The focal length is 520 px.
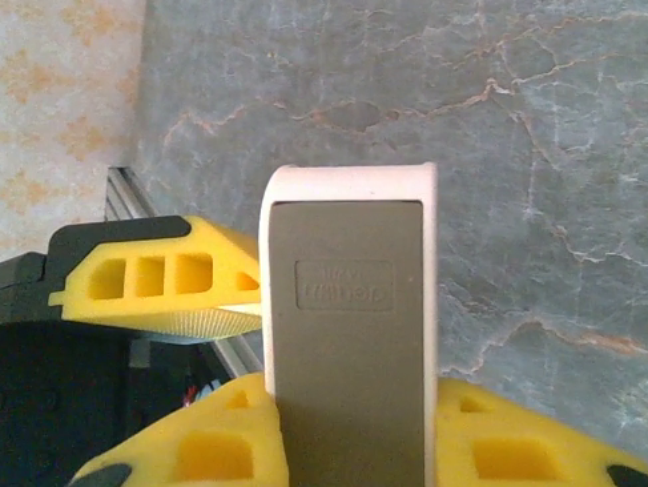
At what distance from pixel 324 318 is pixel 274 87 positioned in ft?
0.93

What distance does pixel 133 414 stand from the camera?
0.17 metres

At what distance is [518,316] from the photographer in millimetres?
204

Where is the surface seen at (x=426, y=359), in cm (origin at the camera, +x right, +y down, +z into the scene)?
(1.5, 1.7, 7.7)

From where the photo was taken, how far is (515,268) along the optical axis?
202mm

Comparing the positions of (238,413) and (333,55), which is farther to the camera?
(333,55)

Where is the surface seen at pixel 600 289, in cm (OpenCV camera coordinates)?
(9.7, 1.6, 17.5)

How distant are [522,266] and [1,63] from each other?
586 millimetres

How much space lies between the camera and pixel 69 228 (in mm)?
148

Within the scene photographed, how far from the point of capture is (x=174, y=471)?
6.5 centimetres

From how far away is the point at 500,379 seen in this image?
21.4 cm

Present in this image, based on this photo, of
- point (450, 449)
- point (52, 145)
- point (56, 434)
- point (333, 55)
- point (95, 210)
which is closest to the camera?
point (450, 449)

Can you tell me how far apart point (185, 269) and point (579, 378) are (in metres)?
0.14

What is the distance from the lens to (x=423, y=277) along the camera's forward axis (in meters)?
0.08

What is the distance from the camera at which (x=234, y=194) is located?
0.40 meters

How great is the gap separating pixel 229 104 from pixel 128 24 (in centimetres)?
29.9

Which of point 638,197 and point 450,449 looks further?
point 638,197

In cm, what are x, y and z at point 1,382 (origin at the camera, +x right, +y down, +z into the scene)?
(-8.4, 3.6, 14.4)

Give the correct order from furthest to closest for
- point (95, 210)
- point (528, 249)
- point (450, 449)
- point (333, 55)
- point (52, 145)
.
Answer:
point (95, 210) > point (52, 145) > point (333, 55) > point (528, 249) > point (450, 449)

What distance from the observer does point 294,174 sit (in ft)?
0.27

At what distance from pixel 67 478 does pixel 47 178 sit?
0.58m

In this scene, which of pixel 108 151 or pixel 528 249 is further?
pixel 108 151

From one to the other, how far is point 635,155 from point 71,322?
0.18m
